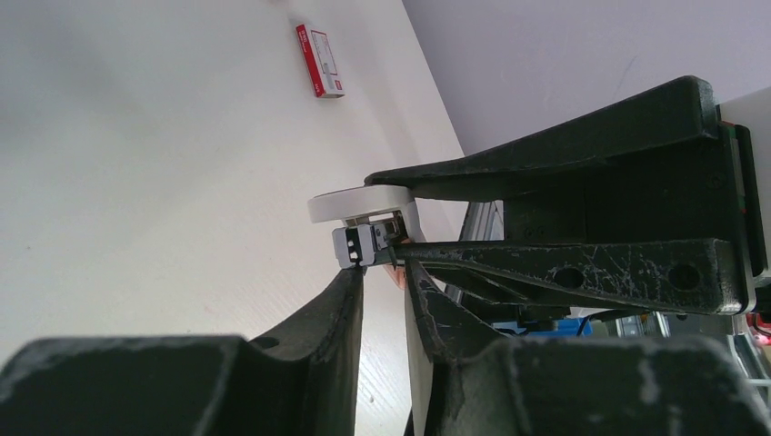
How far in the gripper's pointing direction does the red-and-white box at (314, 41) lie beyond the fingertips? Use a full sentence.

Along the tool axis, the red-and-white box sits beyond the tool tip by 28.9 centimetres.

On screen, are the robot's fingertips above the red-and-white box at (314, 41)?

No.

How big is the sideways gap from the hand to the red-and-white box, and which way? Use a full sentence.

To be in line with the red-and-white box, the fingertips should slide 6.8 centimetres to the left.

